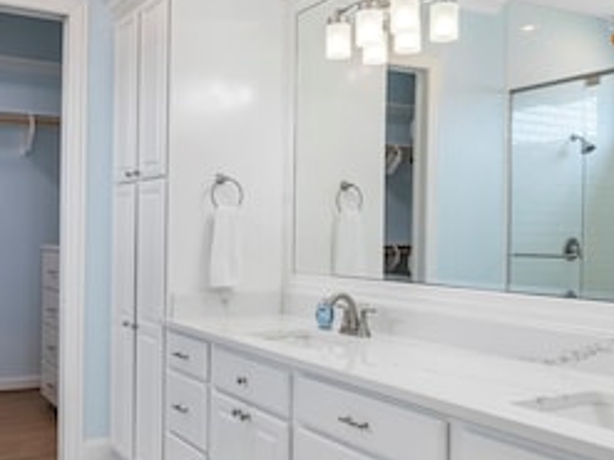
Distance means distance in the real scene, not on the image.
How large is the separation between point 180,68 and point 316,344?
54.4 inches

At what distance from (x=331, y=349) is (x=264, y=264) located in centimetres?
99

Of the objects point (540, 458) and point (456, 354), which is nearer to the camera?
point (540, 458)

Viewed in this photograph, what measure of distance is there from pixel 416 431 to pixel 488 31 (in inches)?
52.2

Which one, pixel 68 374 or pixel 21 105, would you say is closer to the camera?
pixel 68 374

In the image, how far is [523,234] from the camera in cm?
228

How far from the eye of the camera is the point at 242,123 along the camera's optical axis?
330 cm

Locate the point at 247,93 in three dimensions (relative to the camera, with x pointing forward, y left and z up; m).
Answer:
(3.32, 0.28, 0.62)

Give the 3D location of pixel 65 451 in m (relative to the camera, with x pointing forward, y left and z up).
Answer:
(3.58, 1.22, -1.11)

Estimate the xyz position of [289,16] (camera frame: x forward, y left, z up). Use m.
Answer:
(3.38, 0.09, 0.98)

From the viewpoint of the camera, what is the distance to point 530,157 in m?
2.28

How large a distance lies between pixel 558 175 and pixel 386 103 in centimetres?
86

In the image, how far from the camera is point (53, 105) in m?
5.27

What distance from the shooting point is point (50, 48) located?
528 centimetres

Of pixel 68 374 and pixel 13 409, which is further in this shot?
pixel 13 409

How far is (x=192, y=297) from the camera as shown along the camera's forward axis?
315 cm

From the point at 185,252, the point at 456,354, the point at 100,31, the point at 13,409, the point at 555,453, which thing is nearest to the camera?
the point at 555,453

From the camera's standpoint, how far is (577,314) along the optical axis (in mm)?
2096

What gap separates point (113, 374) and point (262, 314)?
35.3 inches

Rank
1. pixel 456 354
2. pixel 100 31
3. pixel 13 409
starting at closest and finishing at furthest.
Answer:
pixel 456 354 < pixel 100 31 < pixel 13 409

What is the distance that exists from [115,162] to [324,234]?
123 centimetres

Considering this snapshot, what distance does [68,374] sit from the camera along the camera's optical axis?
363cm

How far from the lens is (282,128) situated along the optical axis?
338cm
